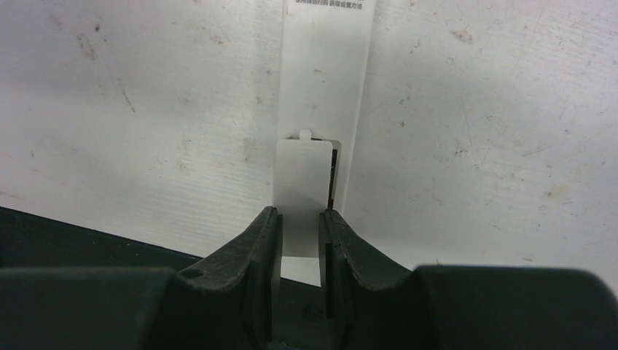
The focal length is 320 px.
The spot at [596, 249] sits 176 millimetres from the camera.
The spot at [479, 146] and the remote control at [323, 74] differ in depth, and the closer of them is the remote control at [323, 74].
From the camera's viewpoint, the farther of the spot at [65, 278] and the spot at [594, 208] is the spot at [594, 208].
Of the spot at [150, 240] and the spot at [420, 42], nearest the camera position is the spot at [420, 42].
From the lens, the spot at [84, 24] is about 146 millimetres away.
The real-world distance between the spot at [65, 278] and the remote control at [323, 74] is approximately 113 millimetres.
